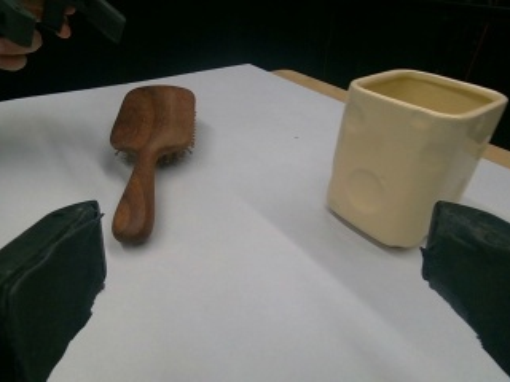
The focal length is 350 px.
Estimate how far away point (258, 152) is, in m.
0.386
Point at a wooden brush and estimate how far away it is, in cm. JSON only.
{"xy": [153, 129], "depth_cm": 33.5}
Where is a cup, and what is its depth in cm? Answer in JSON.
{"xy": [421, 116], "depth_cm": 20.2}
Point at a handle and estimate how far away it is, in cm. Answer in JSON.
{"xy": [134, 214], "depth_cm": 25.5}
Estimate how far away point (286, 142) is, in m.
0.407
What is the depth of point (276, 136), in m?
0.423
